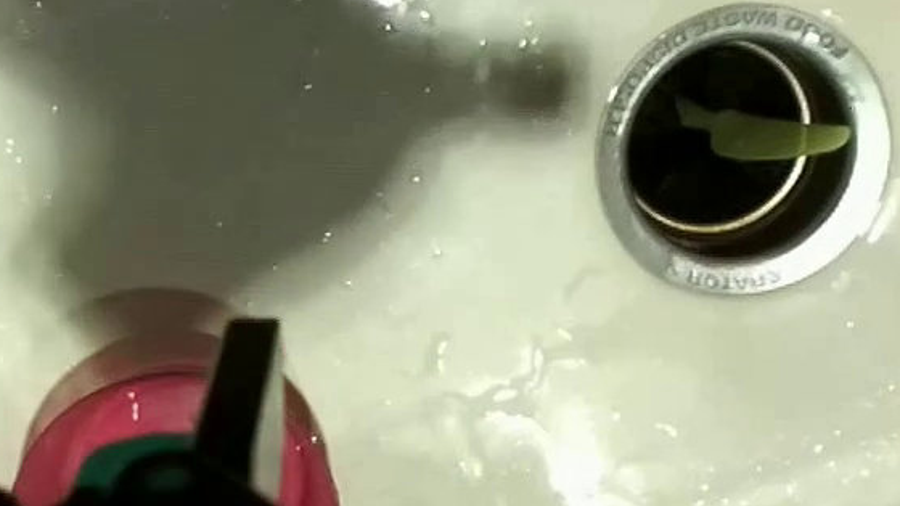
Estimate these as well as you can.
**How wide should I open the fingers to get around the round metal drain located at x=630, y=225?**
about 112 mm

**distance from camera to the small yellow-green knife located at x=764, y=135?**
about 456 mm

